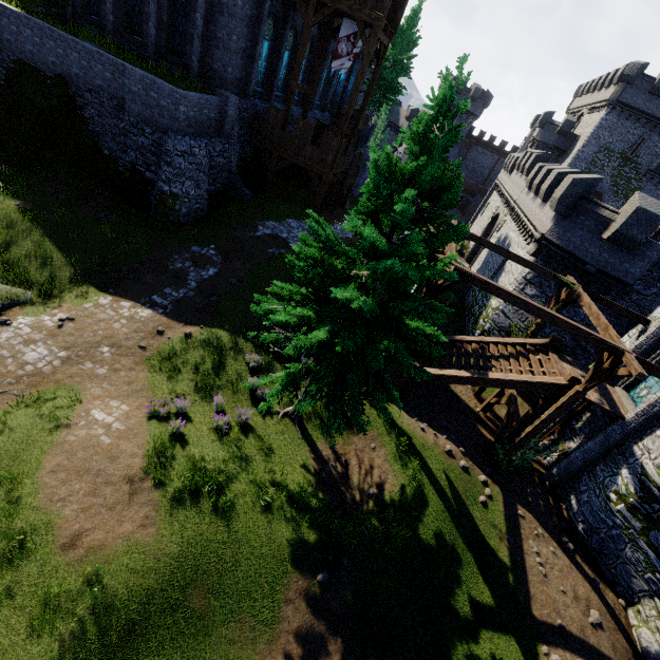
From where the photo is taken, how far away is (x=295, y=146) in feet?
72.5

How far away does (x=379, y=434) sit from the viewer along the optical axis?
1313cm

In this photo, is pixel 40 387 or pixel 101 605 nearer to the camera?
pixel 101 605

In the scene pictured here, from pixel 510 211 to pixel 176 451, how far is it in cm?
3308

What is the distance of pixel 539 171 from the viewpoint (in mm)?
25651

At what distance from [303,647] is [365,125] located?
141 ft

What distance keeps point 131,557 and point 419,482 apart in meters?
8.80

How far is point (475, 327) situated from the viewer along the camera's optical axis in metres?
23.9

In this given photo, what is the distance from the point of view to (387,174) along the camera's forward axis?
7.52 meters

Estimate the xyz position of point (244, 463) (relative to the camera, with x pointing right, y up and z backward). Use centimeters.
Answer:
(-270, -421, -1073)

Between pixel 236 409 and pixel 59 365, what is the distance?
6315 mm

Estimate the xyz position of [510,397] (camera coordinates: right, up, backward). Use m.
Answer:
(8.62, -3.23, -16.08)

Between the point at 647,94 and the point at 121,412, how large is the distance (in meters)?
57.3

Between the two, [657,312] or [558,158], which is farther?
[558,158]

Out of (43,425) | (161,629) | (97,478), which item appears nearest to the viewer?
(161,629)

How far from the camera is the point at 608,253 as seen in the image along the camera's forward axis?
16.8 m

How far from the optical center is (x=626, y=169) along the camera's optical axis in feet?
134

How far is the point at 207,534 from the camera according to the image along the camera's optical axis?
8817 mm

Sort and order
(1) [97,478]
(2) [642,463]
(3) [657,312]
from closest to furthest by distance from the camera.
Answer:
1. (1) [97,478]
2. (2) [642,463]
3. (3) [657,312]

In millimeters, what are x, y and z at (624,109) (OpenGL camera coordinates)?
(33828, 25321, -38310)

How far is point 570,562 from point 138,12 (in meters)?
34.3

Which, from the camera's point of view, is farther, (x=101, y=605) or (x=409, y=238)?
(x=101, y=605)

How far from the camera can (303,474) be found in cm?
1133
